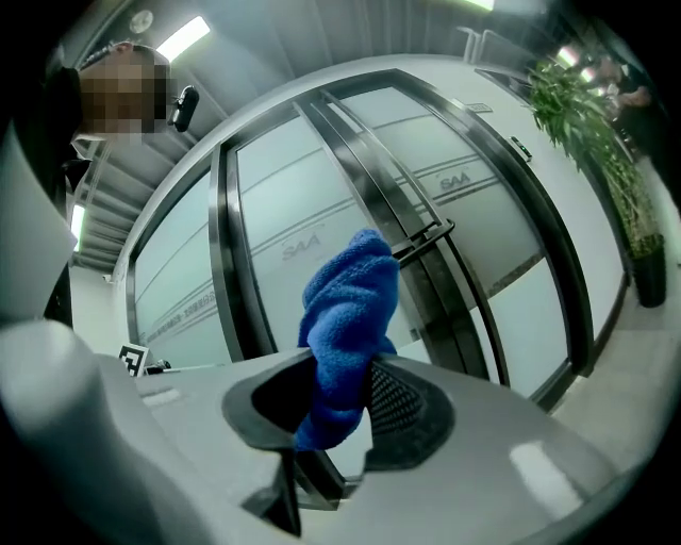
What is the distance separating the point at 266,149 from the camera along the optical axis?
2.948 ft

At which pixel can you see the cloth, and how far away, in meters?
(347, 319), 0.084 meters

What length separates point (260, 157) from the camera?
893 millimetres

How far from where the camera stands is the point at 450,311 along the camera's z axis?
527 millimetres

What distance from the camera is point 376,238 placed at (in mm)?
95

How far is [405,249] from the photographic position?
526mm

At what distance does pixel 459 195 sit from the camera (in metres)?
0.607

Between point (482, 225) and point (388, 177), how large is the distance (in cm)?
48.0

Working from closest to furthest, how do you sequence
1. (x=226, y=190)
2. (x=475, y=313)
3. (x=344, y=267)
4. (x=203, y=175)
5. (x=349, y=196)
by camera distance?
(x=344, y=267) → (x=475, y=313) → (x=349, y=196) → (x=226, y=190) → (x=203, y=175)

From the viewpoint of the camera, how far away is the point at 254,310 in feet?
2.202

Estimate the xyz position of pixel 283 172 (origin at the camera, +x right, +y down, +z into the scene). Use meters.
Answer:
(-0.337, -0.573, 0.813)

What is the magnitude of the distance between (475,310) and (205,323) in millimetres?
1356

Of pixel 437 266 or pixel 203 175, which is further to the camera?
pixel 203 175

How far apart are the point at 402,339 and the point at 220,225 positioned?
1.039m

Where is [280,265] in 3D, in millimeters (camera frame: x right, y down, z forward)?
(-281, -29, 706)

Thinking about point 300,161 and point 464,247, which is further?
point 300,161

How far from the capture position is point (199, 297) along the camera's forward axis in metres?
0.801

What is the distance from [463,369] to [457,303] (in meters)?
0.264
